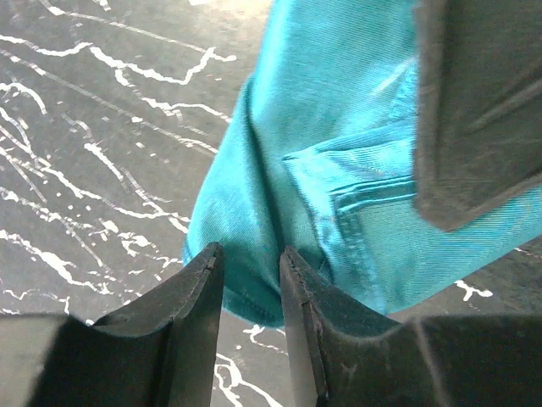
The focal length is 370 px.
- Please give distance of the surface at (52, 186) from the surface at (424, 131). (in centimetres)
- Around 20.9cm
- Compare the depth of the surface at (424, 131) and the surface at (252, 145); which is closer to the camera?
- The surface at (424, 131)
- Need depth of the surface at (52, 186) from the camera. (in centimetres)
- Around 21.5cm
- please estimate depth for the surface at (41, 354)
(in centimetres)
- Around 3.1cm
- I'd like the distance from the camera to the surface at (410, 119). (in centimetres)
- Around 12.5cm
